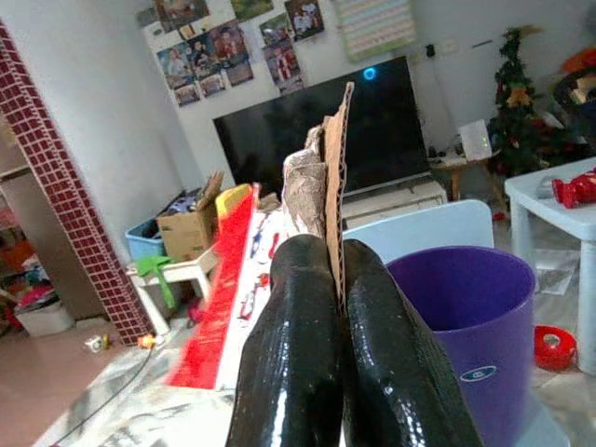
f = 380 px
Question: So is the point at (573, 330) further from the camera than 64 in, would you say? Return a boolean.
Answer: False

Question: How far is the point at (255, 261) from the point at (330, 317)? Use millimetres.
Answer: ~112 mm.

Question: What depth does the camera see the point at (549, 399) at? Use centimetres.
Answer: ~97.6 cm.

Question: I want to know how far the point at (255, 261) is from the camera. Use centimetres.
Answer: ~17.3 cm.

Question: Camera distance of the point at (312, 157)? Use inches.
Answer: ~5.2 in.

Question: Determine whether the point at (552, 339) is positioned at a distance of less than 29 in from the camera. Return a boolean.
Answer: False

